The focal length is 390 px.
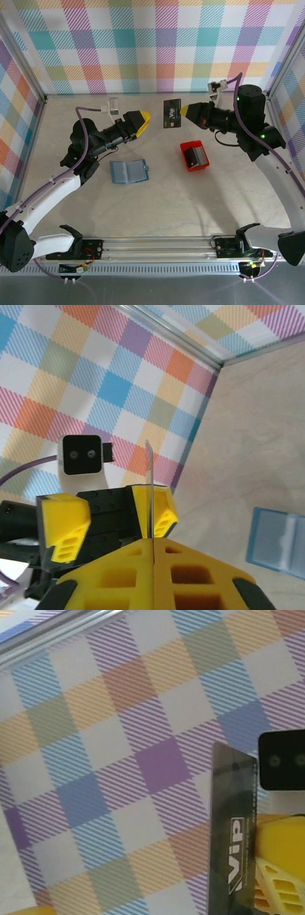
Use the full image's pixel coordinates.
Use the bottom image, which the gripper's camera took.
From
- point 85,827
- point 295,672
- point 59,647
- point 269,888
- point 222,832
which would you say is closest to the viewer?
point 222,832

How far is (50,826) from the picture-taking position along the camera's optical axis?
0.787 meters

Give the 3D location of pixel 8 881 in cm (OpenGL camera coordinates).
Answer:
(-23.8, -19.8, -64.8)

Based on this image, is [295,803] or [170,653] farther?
[170,653]

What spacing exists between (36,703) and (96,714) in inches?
5.13

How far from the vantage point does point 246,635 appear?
0.749m

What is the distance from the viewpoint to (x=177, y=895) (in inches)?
28.49

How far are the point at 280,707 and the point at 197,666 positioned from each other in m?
0.181

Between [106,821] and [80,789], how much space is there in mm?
85

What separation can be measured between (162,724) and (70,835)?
285 millimetres

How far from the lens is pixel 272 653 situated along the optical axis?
28.92 inches

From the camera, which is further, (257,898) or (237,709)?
(237,709)

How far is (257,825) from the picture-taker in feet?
0.590

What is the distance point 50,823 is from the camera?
78.8 centimetres

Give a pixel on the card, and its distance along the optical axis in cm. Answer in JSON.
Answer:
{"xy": [229, 858], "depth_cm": 15.0}

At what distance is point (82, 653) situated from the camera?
81.3 cm

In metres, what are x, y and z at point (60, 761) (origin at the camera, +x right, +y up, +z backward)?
(-0.184, 0.001, -0.798)

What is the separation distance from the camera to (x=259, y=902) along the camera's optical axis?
201 mm
